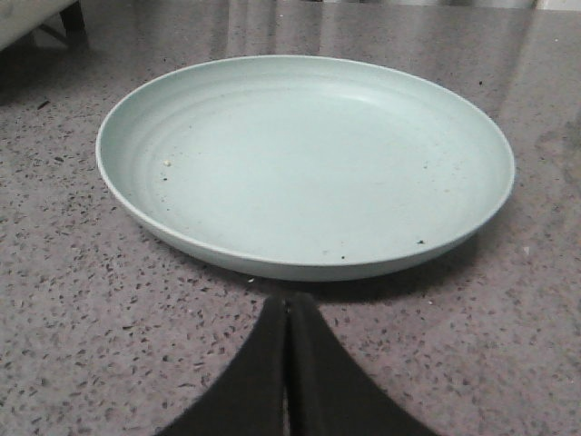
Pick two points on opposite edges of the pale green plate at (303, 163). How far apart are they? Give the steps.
Actual span ≈ 18.0 cm
Edge pixels: (98, 168), (515, 168)
Apparent span = 515 - 98 = 417 px
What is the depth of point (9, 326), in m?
0.157
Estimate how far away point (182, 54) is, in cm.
37.5
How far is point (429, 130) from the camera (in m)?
0.264
